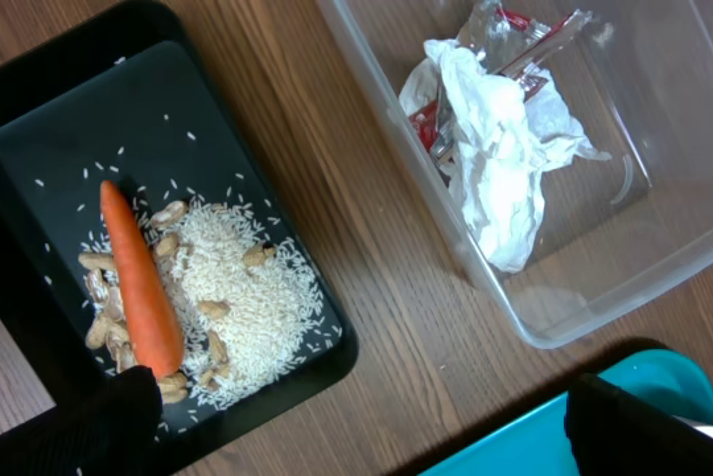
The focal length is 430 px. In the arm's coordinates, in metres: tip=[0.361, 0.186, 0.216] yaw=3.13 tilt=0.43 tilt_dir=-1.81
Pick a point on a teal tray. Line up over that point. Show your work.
Teal tray: at (526, 448)
Where the gripper would land: (331, 273)
Offset right in the image ~ 0.151 m
Offset up in the image ~ -0.137 m
Image right, in the arm's axes = (cos(yaw), sin(yaw)) = (cos(3.13), sin(3.13)) = (-1.000, 0.012)
Image up, in the arm's axes = (-sin(yaw), cos(yaw)) = (-0.012, -1.000)
Move = offset right * image right + offset up * image up = 0.151 * (-1.000, 0.012) + (-0.137) * (-0.012, -1.000) = (-0.149, 0.139) m
New position = tip + move = (0.361, 0.186) + (-0.149, 0.139) = (0.212, 0.325) m
Distance to move = sqrt((-0.149)**2 + 0.139**2) = 0.204 m
Lined up before moving (within 0.02 m)? 0.204 >= 0.02, so no
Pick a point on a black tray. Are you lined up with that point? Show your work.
Black tray: at (41, 119)
Where the gripper would land: (331, 273)
Offset right in the image ~ -0.199 m
Offset up in the image ~ 0.106 m
Image right, in the arm's axes = (cos(yaw), sin(yaw)) = (cos(3.13), sin(3.13)) = (-1.000, 0.012)
Image up, in the arm's axes = (-sin(yaw), cos(yaw)) = (-0.012, -1.000)
Move = offset right * image right + offset up * image up = -0.199 * (-1.000, 0.012) + 0.106 * (-0.012, -1.000) = (0.198, -0.108) m
New position = tip + move = (0.361, 0.186) + (0.198, -0.108) = (0.559, 0.078) m
Distance to move = sqrt(0.198**2 + (-0.108)**2) = 0.226 m
Lined up (within 0.02 m)? 0.226 >= 0.02, so no
